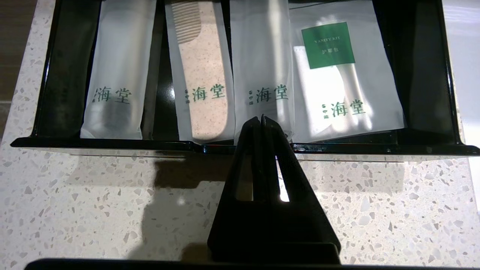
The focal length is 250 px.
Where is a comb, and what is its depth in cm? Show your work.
Pixel: (203, 75)
Endpoints: (183, 71), (223, 65)
Size in pixels = sqrt((223 - 183)**2 + (71 - 65)**2) = 40 px
Physical size ~ 2.5 cm
Distance from the camera = focal length * physical size / size in pixels = 250 * 2.5 / 40 = 15.6 cm
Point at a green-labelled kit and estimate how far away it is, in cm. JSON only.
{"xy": [337, 79], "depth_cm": 14.8}
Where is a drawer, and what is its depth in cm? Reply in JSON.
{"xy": [56, 142], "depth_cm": 11.8}
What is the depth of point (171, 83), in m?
0.168
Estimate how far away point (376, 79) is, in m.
0.148
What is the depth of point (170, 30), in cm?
16.2
